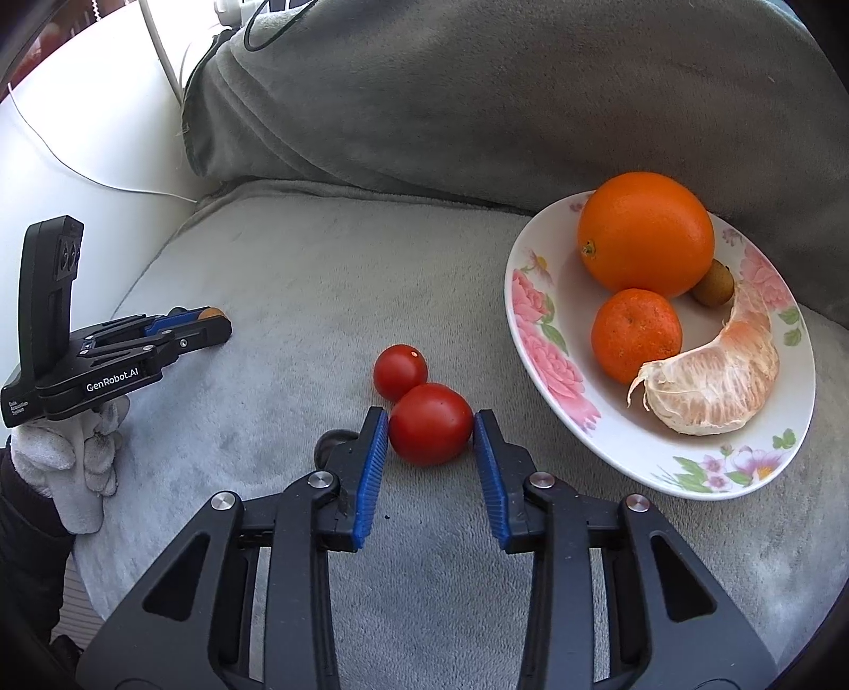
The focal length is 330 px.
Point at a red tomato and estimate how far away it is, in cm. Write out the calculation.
Position in the image: (431, 422)
Edges: (407, 460), (453, 391)
Apparent size = sqrt((453 - 407)**2 + (460 - 391)**2) = 83 px
Real size ~ 3.1 cm
Distance from the camera = focal length * real size / apparent size = 330 * 3.1 / 83 = 12.3 cm
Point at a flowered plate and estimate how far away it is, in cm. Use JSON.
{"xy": [552, 298], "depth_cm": 14.2}
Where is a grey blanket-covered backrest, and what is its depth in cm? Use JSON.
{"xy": [520, 104], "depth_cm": 14.2}
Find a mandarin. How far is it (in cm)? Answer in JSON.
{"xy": [638, 327], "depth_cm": 10.6}
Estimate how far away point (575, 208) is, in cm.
16.2
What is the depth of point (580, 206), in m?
0.163
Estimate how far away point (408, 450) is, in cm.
11.5
